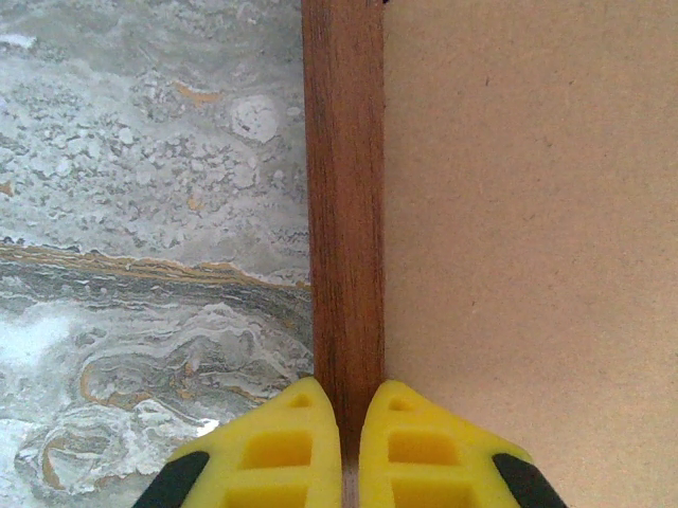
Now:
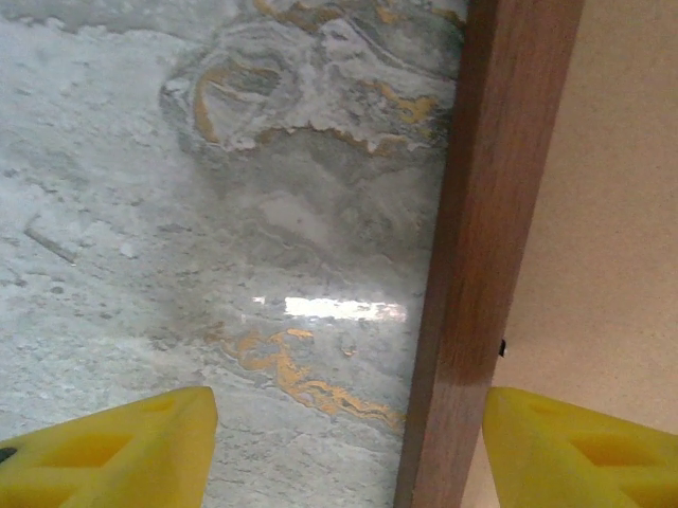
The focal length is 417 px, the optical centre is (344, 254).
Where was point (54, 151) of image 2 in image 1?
out of view
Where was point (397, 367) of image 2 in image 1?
out of view
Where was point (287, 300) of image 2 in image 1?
out of view
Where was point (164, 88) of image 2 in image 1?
[18, 455]
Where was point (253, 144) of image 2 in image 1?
[93, 488]
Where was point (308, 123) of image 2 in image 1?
[136, 470]
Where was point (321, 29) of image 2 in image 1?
[135, 407]
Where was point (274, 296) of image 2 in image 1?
out of view
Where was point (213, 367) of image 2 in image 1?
out of view
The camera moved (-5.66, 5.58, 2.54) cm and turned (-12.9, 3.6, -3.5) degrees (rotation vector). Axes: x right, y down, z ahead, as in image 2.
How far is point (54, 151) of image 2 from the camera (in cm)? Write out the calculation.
Match in image 1: out of view, so can't triangulate
Depth: about 8.7 cm
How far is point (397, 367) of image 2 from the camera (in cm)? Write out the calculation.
Match in image 1: out of view, so can't triangulate
Depth: about 11.6 cm
